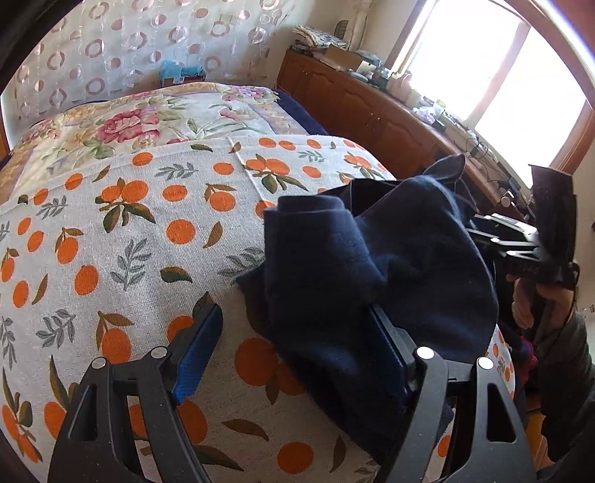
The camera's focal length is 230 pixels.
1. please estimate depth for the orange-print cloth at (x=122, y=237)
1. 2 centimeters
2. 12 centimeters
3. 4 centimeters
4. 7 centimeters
2.
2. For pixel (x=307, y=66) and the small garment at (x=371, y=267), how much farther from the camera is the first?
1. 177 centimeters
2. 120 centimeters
2.
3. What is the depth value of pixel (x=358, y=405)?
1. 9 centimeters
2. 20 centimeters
1.
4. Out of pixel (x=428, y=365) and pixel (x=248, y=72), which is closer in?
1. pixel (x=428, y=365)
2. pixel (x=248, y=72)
1.
